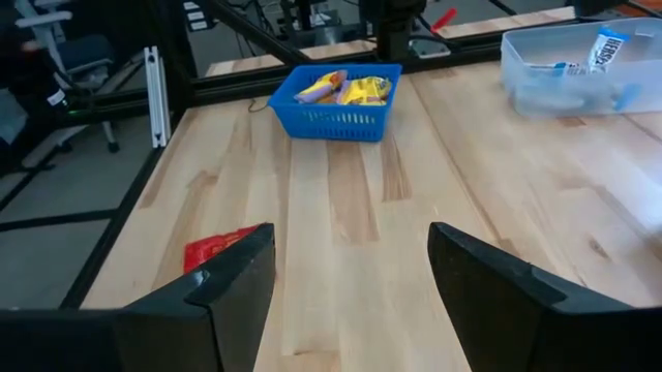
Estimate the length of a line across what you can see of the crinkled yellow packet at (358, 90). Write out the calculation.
Physical span ≈ 6.3 cm
Edge pixels: (340, 90), (389, 90)
Apparent span = 389 - 340 = 49 px
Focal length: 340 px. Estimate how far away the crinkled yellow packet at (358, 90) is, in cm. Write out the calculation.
Depth = focal length · physical span / apparent span = 340 · 6.3 / 49 = 43.7 cm
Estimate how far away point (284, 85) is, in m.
0.453
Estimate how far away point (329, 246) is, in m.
0.311
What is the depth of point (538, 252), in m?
0.275
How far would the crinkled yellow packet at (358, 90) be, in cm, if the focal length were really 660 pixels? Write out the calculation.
Depth = focal length · physical span / apparent span = 660 · 6.3 / 49 = 84.9 cm
